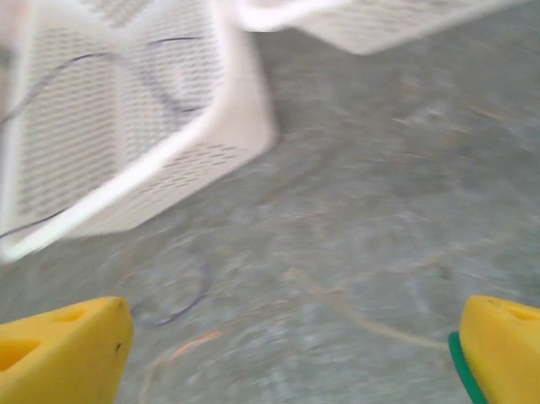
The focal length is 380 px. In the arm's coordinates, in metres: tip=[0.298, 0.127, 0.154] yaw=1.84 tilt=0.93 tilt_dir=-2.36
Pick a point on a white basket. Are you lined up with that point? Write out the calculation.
White basket: pixel (404, 0)
Where the gripper would land if lowered straight down: (443, 303)
Offset right in the picture ≈ 0.013 m, after correcting for the viewing angle (in raw pixels, the point is left of the landing spot)
Offset up in the picture ≈ 0.159 m
Picture right, in the arm's axes = (cos(yaw), sin(yaw)) = (cos(1.84), sin(1.84)) = (-0.266, 0.964)
Picture up, in the arm's axes = (-sin(yaw), cos(yaw)) = (-0.964, -0.266)
Move = offset right · picture right + offset up · picture up = 0.013 · (-0.266, 0.964) + 0.159 · (-0.964, -0.266) = (-0.157, -0.030) m
Goal = tip + move = (0.298, 0.127) + (-0.157, -0.030) = (0.141, 0.097) m
Distance to move = √((-0.157)² + (-0.030)²) = 0.160 m
Lined up (within 0.02 m)? 0.160 ≥ 0.02, so no
